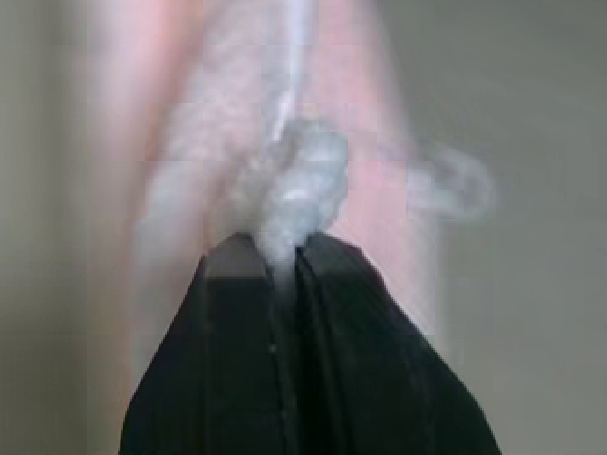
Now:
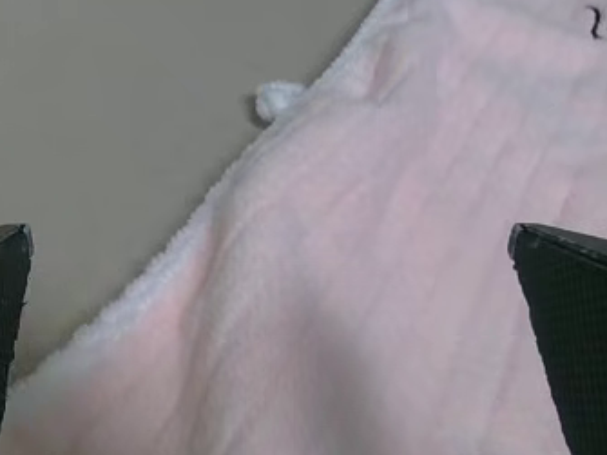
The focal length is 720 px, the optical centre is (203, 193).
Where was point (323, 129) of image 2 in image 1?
hidden
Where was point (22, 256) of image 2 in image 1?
on the gripper
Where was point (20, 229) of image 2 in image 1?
on the gripper
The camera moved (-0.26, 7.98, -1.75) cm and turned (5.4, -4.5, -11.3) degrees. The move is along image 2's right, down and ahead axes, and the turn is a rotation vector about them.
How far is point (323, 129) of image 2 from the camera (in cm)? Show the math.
Match in image 1: hidden, so can't triangulate
Depth ≈ 23.6 cm
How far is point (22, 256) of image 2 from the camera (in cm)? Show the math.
Match in image 1: it moves with the camera, so can't triangulate
Depth ≈ 10.4 cm
